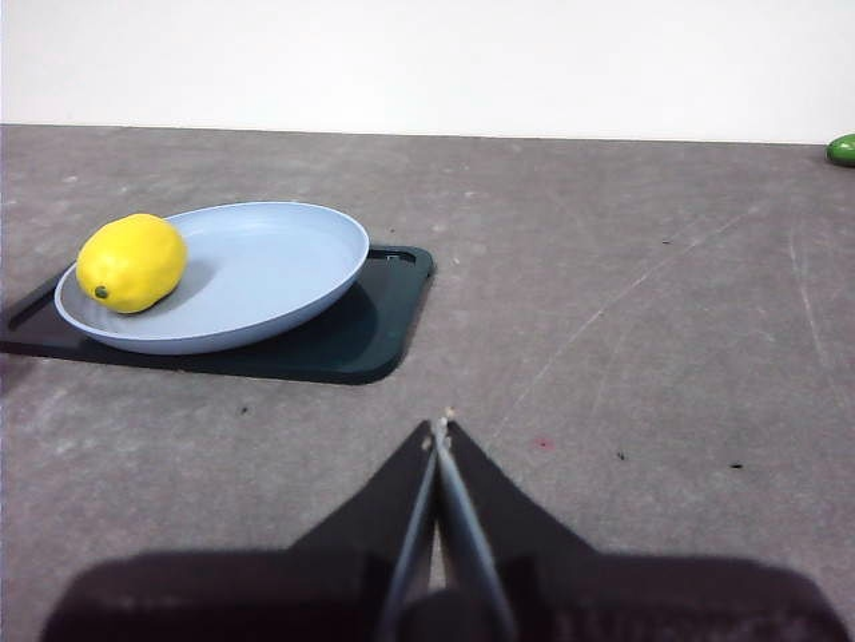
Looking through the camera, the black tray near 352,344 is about 363 millimeters away.
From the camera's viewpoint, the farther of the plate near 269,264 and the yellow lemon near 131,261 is the plate.
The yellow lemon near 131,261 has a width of 68 millimeters.
